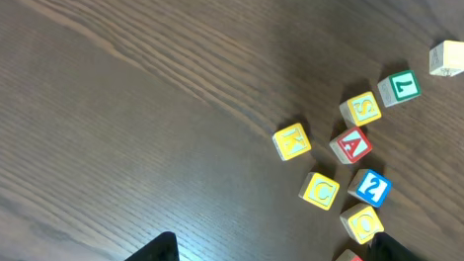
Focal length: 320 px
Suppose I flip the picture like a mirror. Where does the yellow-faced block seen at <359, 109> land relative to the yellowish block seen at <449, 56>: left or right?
Right.
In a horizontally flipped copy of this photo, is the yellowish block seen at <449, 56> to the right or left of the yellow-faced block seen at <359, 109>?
Left.
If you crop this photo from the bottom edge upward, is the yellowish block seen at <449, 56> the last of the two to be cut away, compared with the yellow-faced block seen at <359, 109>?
Yes.
